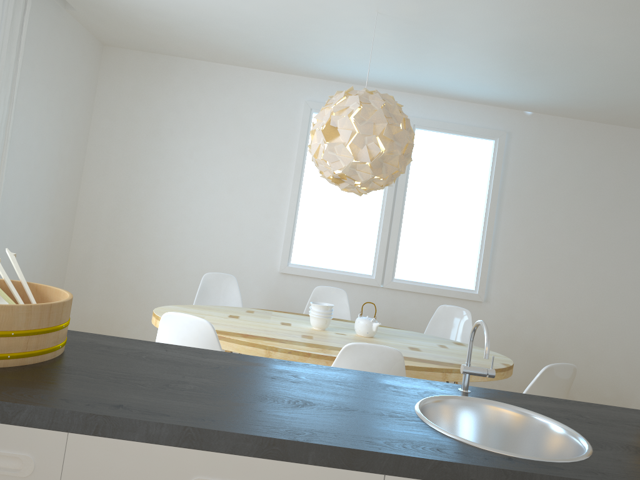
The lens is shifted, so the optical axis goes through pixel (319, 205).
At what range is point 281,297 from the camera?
5.01 m

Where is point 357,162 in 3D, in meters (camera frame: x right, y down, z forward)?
(0.21, -0.24, 3.08)

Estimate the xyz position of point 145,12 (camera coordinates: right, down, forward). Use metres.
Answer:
(-1.26, -1.39, 3.99)

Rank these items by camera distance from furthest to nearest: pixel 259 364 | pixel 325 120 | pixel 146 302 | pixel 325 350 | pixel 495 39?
1. pixel 146 302
2. pixel 495 39
3. pixel 325 120
4. pixel 325 350
5. pixel 259 364

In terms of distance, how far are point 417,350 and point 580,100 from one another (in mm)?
2703

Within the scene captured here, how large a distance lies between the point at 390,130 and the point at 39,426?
241 cm

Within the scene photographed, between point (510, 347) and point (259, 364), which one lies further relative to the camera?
point (510, 347)

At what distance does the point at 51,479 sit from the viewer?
3.37ft

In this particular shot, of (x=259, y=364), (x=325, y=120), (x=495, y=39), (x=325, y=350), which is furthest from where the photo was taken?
(x=495, y=39)

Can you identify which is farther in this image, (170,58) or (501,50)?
(170,58)

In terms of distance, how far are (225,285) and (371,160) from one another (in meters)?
1.74

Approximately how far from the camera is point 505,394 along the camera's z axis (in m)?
1.62

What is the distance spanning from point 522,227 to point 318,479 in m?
4.49

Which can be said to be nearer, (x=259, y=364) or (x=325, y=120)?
(x=259, y=364)

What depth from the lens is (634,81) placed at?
3.93m

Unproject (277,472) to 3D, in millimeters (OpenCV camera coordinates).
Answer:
(-81, 503, 1042)

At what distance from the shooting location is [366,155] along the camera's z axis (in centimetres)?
307

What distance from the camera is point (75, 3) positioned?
402 centimetres

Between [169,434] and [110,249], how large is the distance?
4249 millimetres

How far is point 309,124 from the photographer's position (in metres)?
5.05

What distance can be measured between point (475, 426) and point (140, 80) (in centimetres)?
444

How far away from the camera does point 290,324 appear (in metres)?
3.48

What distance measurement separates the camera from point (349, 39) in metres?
3.93
